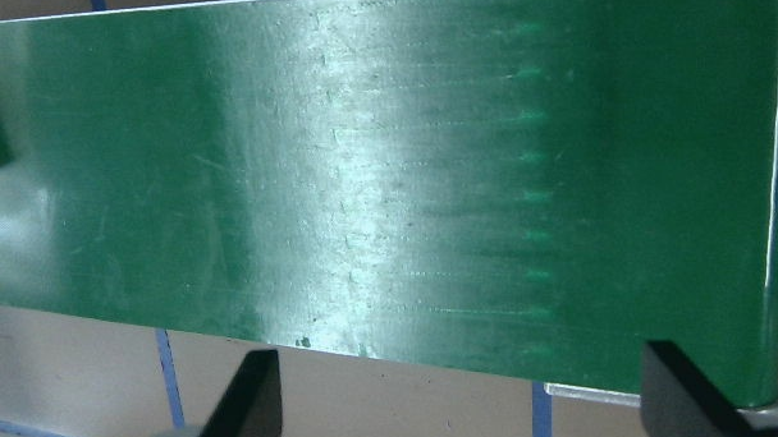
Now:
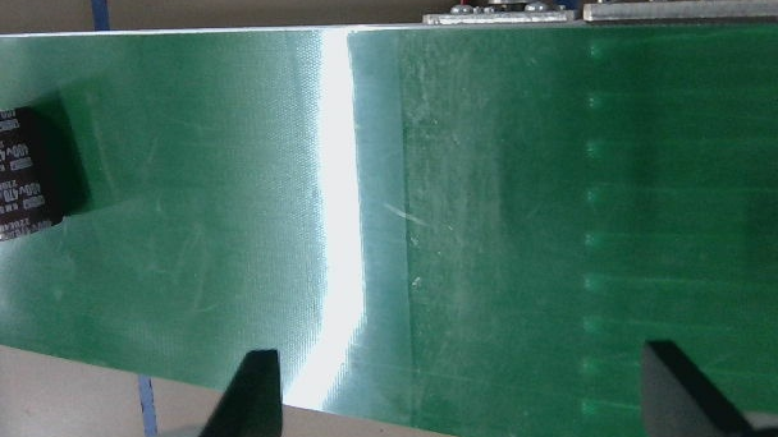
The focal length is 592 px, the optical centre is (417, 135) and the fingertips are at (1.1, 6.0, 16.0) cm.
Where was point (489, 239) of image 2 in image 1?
[461, 183]
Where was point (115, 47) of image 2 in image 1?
[110, 26]
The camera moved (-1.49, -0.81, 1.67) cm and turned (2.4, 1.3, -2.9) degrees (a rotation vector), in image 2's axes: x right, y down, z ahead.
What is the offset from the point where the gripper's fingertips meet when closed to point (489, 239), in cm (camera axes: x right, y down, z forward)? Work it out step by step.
Same point in image 1: (461, 183)
Lens distortion: small
Without the rotation = (461, 183) rotated by (-2.4, -1.3, 2.9) degrees = (445, 210)
Disparity in x = 445 − 489 = -44 px
Pixels from centre = 445 − 417 = 28 px
Depth = (focal length × move right − pixels from centre × move ahead) ÷ disparity = (592 × (-1.49) − 28 × 1.67) ÷ (-44) = (-882.08 − 46.76) ÷ (-44) = -928.84 ÷ (-44) = 21.1 cm
Right of the camera = (x − centre x) × depth ÷ focal length = (489 − 417) × 21.1 ÷ 592 = 2.6 cm
Down from the camera = (y − centre y) × depth ÷ focal length = (239 − 135) × 21.1 ÷ 592 = 3.7 cm
From the fingertips = (right, down, depth) − fingertips = (2.6, 3.7, 21.1) − (1.1, 6.0, 16.0) = (1.5, -2.3, 5.1) cm
Would the fingertips close on that exact spot? no
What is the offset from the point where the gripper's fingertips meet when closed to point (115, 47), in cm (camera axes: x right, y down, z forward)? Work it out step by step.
Same point in image 1: (110, 26)
Lens distortion: small
Without the rotation = (110, 26) rotated by (-2.4, -1.3, 2.9) degrees = (100, 35)
Disparity in x = 100 − 115 = -15 px
Pixels from centre = 100 − 417 = -317 px
Depth = (focal length × move right − pixels from centre × move ahead) ÷ disparity = (592 × (-1.49) − (-317) × 1.67) ÷ (-15) = (-882.08 − (-529.39)) ÷ (-15) = -352.69 ÷ (-15) = 23.5 cm
Right of the camera = (x − centre x) × depth ÷ focal length = (115 − 417) × 23.5 ÷ 592 = -12.0 cm
Down from the camera = (y − centre y) × depth ÷ focal length = (47 − 135) × 23.5 ÷ 592 = -3.5 cm
From the fingertips = (right, down, depth) − fingertips = (-12.0, -3.5, 23.5) − (1.1, 6.0, 16.0) = (-13.1, -9.5, 7.5) cm
Would the fingertips close on that exact spot? no
